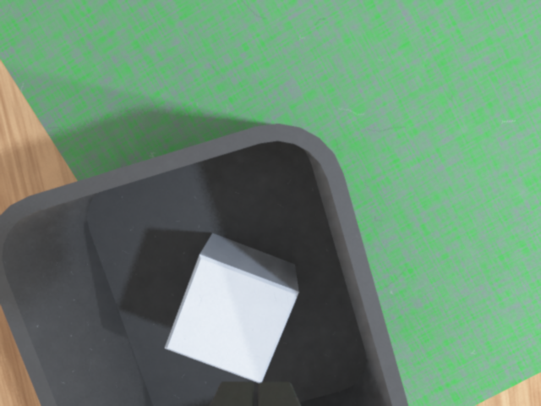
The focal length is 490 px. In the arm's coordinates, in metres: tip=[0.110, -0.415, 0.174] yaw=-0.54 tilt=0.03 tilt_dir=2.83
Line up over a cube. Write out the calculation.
Cube: at (234, 308)
Spot straight below the gripper: (267, 240)
Gap right in the image ≈ -0.012 m
Gap up in the image ≈ -0.019 m
Image right, in the arm's axes = (cos(yaw), sin(yaw)) = (cos(-0.54), sin(-0.54)) = (0.858, -0.514)
Image up, in the arm's axes = (-sin(yaw), cos(yaw)) = (0.514, 0.858)
Move = gap right × image right + gap up × image up = -0.012 × (0.858, -0.514) + (-0.019) × (0.514, 0.858) = (-0.020, -0.010) m
Goal = tip + move = (0.110, -0.415) + (-0.020, -0.010) = (0.090, -0.425) m
Length of the move = √((-0.020)² + (-0.010)²) = 0.022 m
Lined up to begin with (within 0.02 m)? 0.022 ≥ 0.02, so no
